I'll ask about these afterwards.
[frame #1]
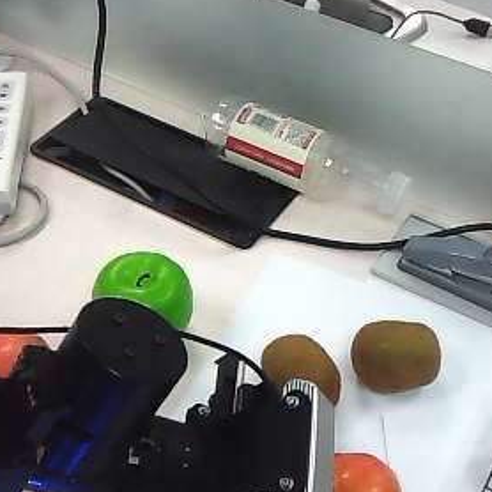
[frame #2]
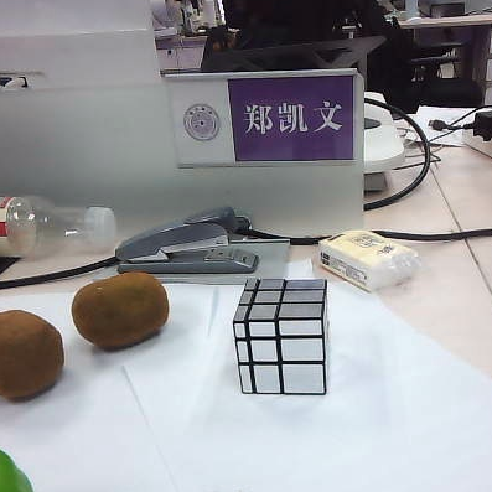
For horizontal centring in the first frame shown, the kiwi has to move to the left.
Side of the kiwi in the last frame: left.
